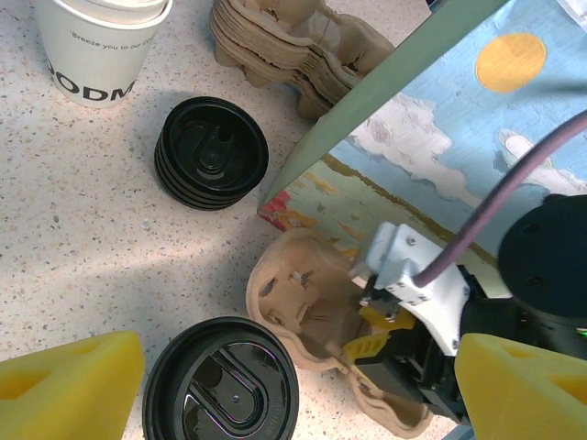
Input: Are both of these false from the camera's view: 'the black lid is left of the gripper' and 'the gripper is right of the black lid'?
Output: no
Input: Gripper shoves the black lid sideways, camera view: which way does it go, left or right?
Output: left
